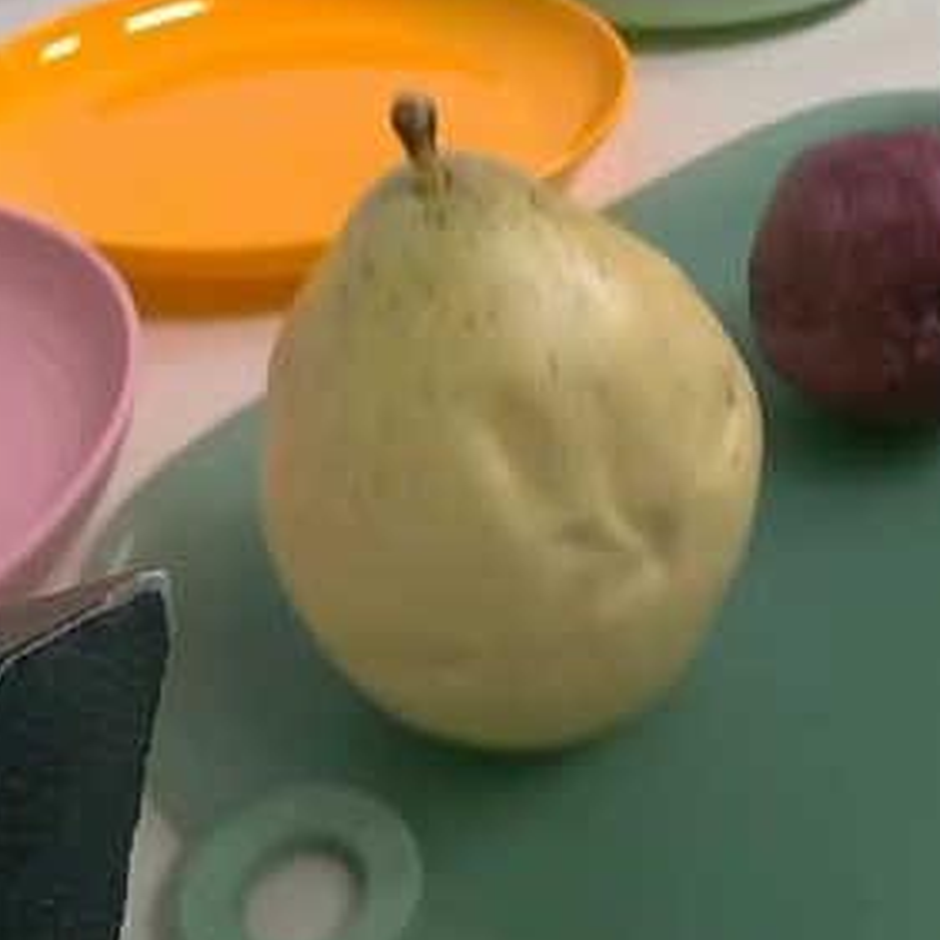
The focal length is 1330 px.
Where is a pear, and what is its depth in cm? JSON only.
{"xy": [513, 439], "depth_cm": 15.7}
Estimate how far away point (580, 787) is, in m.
0.20
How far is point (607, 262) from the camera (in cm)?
16.7
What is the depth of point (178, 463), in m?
0.26
